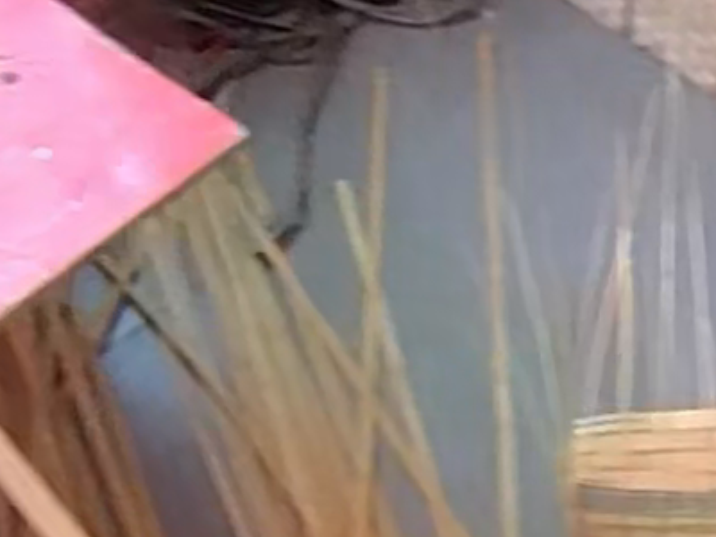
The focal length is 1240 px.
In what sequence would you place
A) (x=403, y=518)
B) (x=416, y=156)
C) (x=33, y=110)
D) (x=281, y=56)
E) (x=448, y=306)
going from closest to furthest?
(x=33, y=110)
(x=403, y=518)
(x=448, y=306)
(x=416, y=156)
(x=281, y=56)

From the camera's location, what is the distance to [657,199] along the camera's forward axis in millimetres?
1581

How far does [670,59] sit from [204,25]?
2.404 feet

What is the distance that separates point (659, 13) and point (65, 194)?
1019 mm

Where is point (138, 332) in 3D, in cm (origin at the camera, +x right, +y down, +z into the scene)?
(-28.3, 8.2, 165.1)

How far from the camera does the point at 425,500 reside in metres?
1.427

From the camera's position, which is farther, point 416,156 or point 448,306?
point 416,156

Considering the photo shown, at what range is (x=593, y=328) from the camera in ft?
4.845

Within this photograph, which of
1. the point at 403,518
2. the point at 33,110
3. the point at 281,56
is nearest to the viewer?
the point at 33,110

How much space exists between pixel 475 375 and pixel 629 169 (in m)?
0.348

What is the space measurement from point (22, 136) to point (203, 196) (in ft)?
1.943

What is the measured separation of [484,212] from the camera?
63.89 inches

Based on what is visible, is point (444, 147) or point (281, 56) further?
point (281, 56)

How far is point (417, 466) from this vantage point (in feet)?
4.768

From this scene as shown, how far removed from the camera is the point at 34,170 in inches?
43.25

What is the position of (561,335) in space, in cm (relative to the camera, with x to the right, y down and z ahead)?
(24.6, 8.2, 149.2)

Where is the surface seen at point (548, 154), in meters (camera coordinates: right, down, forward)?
(0.260, -0.155, 1.675)

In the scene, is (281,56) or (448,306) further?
(281,56)

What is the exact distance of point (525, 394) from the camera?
1499mm

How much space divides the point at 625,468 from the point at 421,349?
1.292 ft

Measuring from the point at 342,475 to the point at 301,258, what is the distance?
337mm

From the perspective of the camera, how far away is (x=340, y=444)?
1488 mm

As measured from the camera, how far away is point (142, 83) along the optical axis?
1151mm
